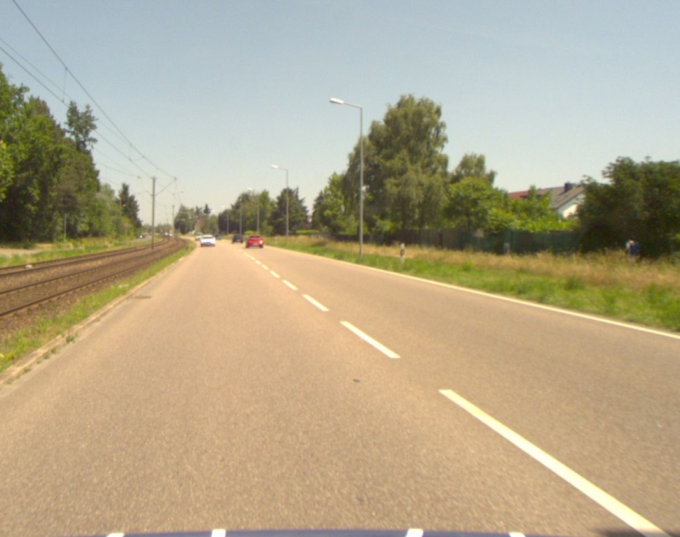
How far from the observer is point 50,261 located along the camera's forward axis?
90.1ft

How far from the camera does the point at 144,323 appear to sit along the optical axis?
10.7 metres

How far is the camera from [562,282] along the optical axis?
1893cm

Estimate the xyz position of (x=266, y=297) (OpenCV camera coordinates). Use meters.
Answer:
(-2.05, 0.76, 15.18)

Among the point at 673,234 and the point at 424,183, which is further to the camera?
the point at 424,183

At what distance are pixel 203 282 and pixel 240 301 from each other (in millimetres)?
5383

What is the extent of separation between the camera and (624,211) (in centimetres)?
2770

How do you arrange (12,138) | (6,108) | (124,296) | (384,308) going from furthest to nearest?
1. (6,108)
2. (12,138)
3. (124,296)
4. (384,308)

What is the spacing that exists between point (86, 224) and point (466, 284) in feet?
196

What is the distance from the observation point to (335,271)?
2432 cm

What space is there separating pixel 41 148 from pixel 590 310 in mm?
50445

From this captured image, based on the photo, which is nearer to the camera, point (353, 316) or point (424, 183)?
point (353, 316)

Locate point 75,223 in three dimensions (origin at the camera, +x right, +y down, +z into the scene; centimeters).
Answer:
(-3202, -534, 6495)

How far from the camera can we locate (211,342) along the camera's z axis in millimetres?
9010

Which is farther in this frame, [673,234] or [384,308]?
[673,234]

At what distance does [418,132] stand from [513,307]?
44717 mm

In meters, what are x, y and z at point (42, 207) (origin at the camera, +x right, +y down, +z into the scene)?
(-30.53, -6.15, 54.41)

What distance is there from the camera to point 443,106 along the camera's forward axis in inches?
2226

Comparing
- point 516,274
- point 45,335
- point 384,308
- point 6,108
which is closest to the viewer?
point 45,335

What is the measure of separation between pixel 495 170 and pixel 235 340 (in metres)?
50.0

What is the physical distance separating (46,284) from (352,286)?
9.39m

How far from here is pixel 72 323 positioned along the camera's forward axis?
9533 millimetres

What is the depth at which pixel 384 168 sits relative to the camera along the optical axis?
55.2m
